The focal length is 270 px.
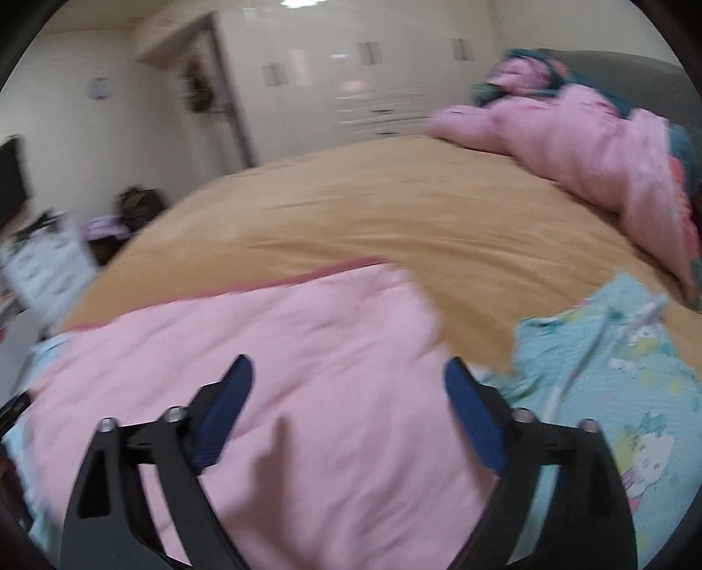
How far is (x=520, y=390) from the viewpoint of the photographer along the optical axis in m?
0.16

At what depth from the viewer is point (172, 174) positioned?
218.0 cm

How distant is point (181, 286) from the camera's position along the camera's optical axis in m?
0.41

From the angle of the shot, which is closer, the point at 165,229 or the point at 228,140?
the point at 165,229

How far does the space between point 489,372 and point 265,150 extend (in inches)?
95.27

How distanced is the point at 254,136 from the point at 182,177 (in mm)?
1057

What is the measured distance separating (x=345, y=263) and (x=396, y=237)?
3.56 inches

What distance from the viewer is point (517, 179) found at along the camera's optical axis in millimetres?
525

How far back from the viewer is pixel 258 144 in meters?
2.03

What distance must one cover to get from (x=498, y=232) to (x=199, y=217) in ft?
2.75

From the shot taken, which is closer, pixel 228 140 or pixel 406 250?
pixel 406 250

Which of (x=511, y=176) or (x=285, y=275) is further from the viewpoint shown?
(x=511, y=176)

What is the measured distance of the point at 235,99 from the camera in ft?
5.71

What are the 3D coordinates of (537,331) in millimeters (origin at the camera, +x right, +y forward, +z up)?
(163, 189, -38)

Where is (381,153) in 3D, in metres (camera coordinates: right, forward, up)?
(0.124, 0.939, 0.518)

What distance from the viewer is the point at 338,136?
199.1cm

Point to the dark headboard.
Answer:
[614,75]

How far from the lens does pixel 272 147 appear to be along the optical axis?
6.733 ft
